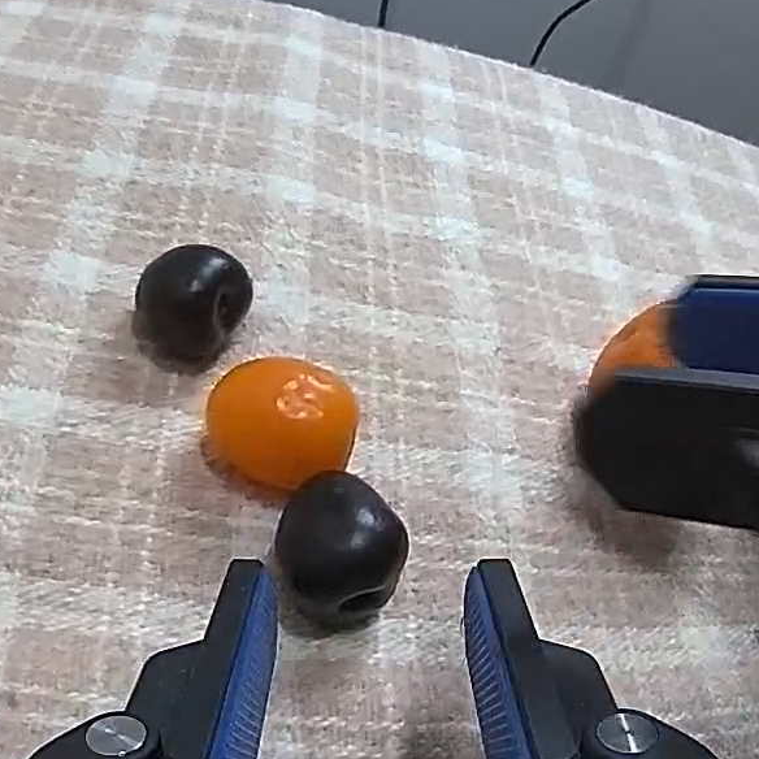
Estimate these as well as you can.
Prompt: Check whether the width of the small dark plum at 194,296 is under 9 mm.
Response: nope

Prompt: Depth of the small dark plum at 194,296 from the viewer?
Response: ~153 mm

